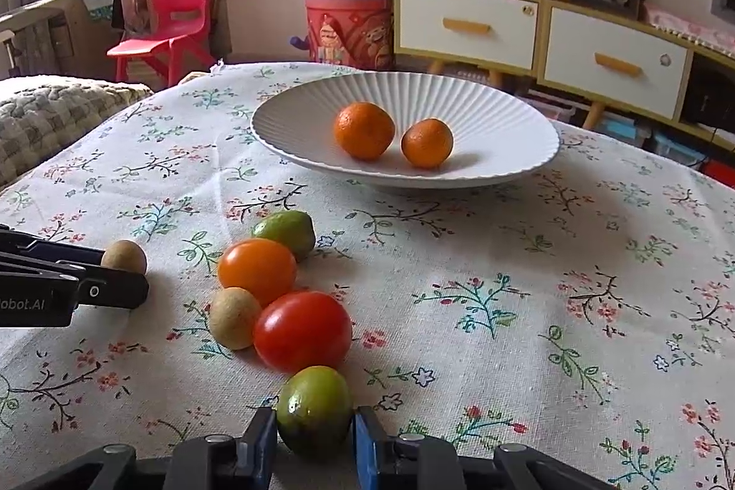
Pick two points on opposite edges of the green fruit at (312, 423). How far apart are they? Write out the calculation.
Physical size ~ 3.0 cm
Edge pixels: (307, 458), (321, 366)
Size in the image = sqrt((321 - 307)**2 + (458 - 366)**2) = 93 px
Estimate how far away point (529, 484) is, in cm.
7.2
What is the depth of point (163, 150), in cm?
35.0
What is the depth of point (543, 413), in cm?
16.2
